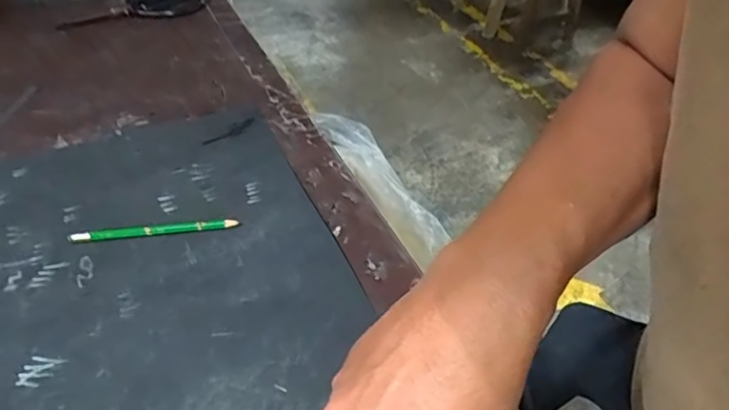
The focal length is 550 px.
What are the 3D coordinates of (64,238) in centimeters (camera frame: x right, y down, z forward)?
(-25.3, 2.8, 46.6)

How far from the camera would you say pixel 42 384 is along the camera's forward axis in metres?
0.371

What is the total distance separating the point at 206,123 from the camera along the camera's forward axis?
59.6cm

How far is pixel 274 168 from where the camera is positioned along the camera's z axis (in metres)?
0.540

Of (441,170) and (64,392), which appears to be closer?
(64,392)

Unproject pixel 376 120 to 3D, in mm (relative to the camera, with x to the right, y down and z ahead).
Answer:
(42, -299, 1954)

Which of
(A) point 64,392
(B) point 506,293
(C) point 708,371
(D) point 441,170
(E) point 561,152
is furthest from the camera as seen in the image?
(D) point 441,170

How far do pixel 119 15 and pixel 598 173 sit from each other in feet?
2.527

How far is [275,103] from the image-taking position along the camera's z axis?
63.1 cm

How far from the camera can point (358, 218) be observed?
1.614ft

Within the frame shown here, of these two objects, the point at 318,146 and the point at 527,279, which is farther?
the point at 318,146

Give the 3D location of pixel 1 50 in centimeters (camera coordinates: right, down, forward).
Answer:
(-47.8, -20.3, 73.2)

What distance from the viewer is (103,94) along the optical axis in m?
0.667

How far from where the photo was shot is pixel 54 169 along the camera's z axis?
1.787 ft

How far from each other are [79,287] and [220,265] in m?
0.108

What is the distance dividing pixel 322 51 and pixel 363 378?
7.738 ft

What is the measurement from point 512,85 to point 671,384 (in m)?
2.081

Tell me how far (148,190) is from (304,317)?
213 mm

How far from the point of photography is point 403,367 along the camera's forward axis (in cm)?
23.4

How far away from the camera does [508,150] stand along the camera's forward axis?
195.3 centimetres

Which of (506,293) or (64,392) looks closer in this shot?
(506,293)

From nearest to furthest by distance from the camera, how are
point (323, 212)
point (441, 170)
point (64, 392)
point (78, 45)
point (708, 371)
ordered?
point (708, 371), point (64, 392), point (323, 212), point (78, 45), point (441, 170)

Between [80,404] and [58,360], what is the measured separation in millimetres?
42
